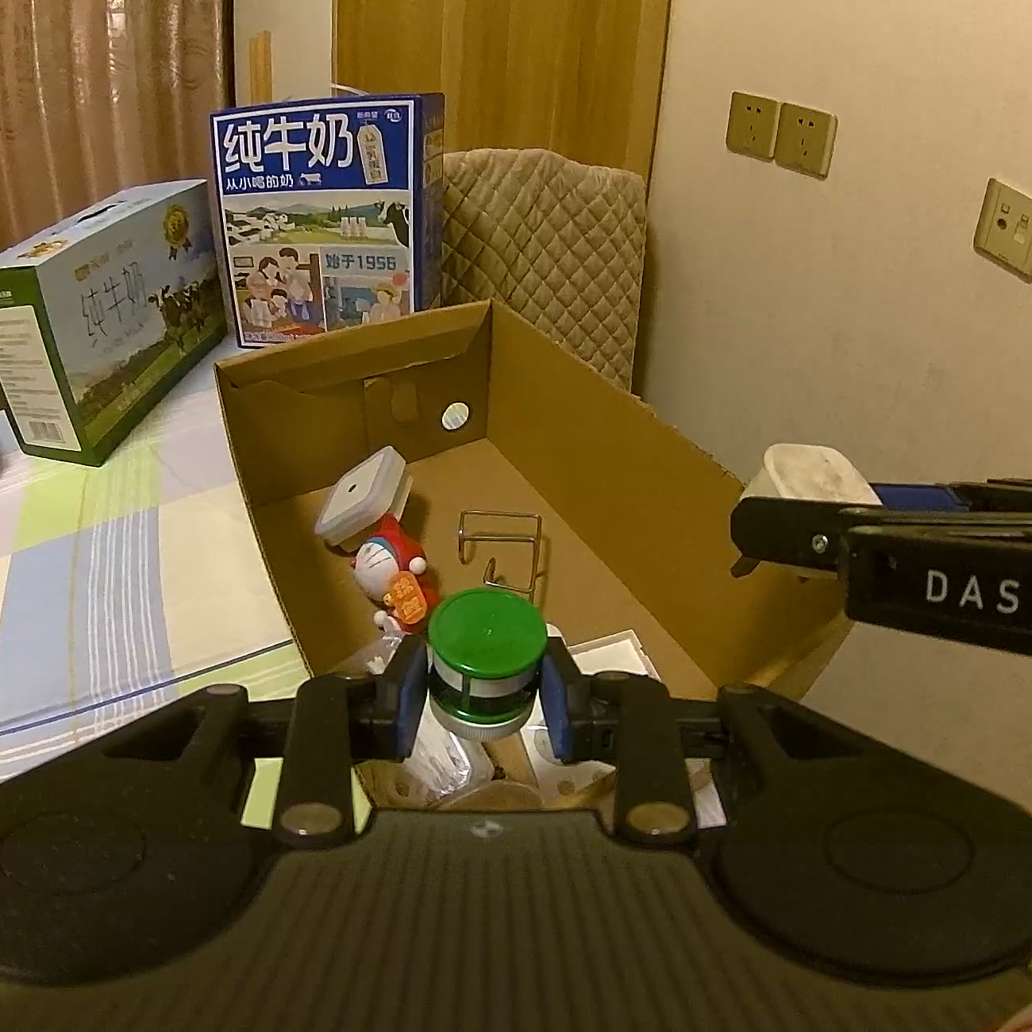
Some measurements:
[request] Farther one, the cardboard box located at (93, 317) or the small green-lidded jar located at (485, 636)?
[reply] the cardboard box
[request] What is the length of the small green-lidded jar located at (485, 636) at its widest or tallest, whichever is longer?
[reply] around 4.1 cm
[request] How wide is the small green-lidded jar located at (485, 636), for grasping purposes?
[reply] around 2.5 cm
